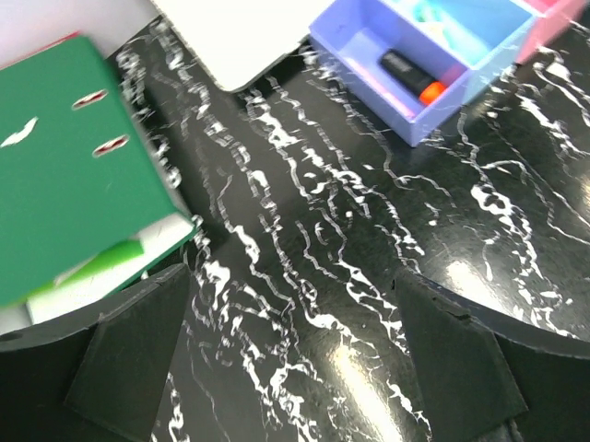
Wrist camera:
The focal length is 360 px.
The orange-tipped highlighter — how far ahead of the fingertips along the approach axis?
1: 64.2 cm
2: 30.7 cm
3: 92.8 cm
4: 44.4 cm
2
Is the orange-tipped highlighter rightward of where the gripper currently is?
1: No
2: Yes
2
